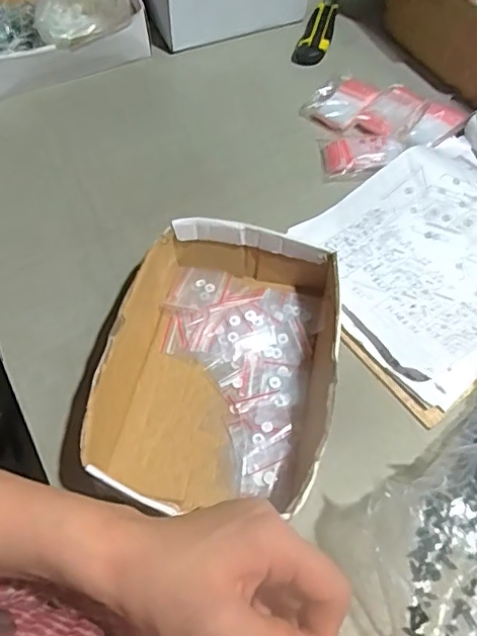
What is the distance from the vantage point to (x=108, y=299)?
553mm

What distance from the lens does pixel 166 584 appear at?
10.99 inches

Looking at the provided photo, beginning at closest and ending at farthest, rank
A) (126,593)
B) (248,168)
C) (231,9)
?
(126,593), (248,168), (231,9)

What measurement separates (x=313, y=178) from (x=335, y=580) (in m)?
0.446

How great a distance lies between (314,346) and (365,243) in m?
0.133

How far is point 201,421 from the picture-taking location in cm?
50.1

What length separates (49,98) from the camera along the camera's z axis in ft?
2.193

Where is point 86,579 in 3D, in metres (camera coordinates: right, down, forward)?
(-0.075, 0.129, 0.294)

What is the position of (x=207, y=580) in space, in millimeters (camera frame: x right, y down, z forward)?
(-14, 122, 274)

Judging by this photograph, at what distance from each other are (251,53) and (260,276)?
35.9 centimetres

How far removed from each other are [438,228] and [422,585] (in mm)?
331

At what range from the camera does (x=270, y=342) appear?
1.724 ft

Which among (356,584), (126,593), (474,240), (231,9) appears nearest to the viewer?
(126,593)

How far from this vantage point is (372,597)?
1.432ft

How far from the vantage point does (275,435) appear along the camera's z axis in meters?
0.483

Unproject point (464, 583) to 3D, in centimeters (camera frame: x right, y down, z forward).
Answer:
(17.2, 20.2, 44.1)

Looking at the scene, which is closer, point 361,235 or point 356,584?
point 356,584

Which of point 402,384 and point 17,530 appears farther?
point 402,384

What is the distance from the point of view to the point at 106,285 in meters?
0.565

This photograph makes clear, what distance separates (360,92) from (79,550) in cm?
58.8

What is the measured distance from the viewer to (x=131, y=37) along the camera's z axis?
67.9cm

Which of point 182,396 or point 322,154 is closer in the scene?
point 182,396

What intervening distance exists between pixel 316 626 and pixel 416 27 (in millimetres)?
690
